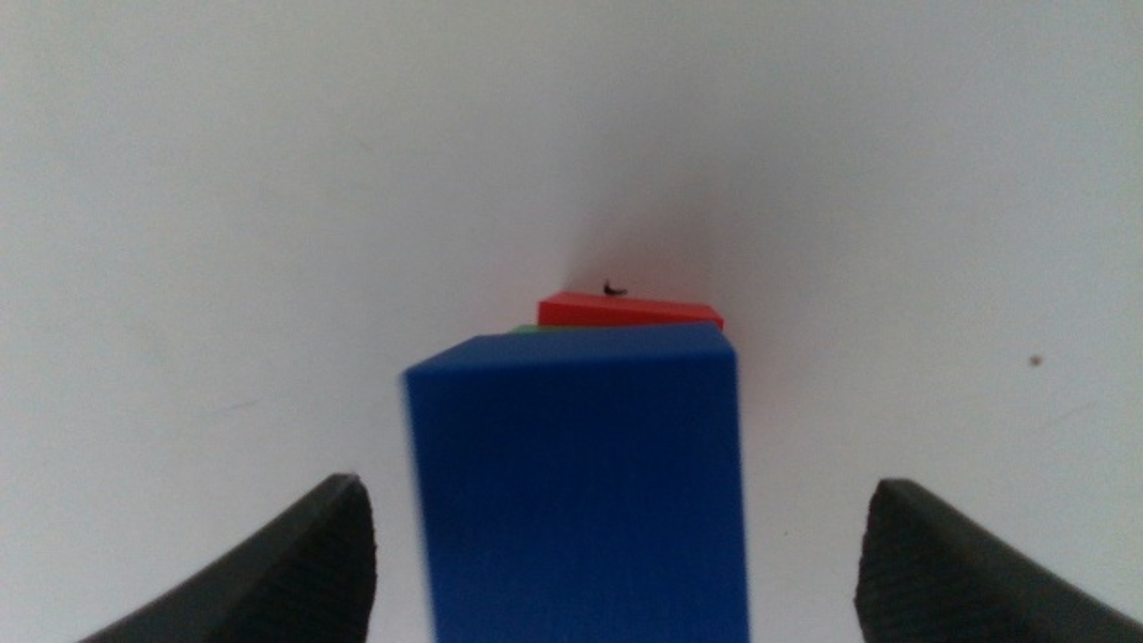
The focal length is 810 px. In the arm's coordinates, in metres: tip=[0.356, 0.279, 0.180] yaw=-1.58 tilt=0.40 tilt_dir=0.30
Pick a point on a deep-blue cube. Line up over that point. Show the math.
Deep-blue cube: pixel (577, 422)
Going straight down, the gripper lands at: (619, 512)
Error right in the image ≈ -0.007 m
Error up in the image ≈ 0.016 m
Image right, in the arm's axes = (cos(yaw), sin(yaw)) = (cos(-1.58), sin(-1.58)) = (-0.009, -1.000)
Image up, in the arm's axes = (-sin(yaw), cos(yaw)) = (1.000, -0.009)
Move = error right × image right + error up × image up = -0.007 × (-0.009, -1.000) + 0.016 × (1.000, -0.009) = (0.016, 0.007) m
New position = tip + move = (0.356, 0.279) + (0.016, 0.007) = (0.372, 0.286) m
Length of the move = √(0.016² + 0.007²) = 0.017 m
Lined up before moving (within 0.02 m)? 0.017 < 0.02, so yes
